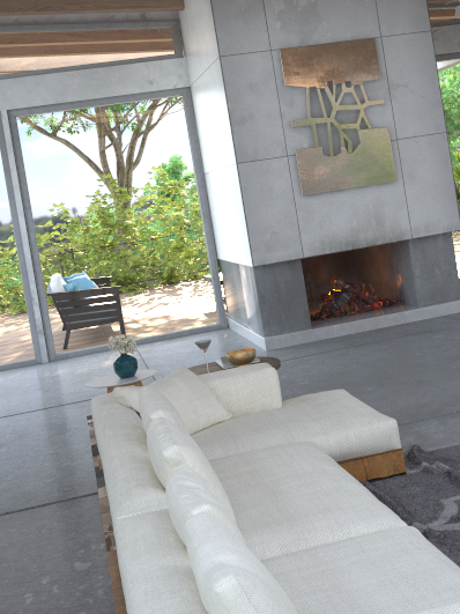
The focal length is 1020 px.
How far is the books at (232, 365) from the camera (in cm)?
618.7
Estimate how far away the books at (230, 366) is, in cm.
618.8
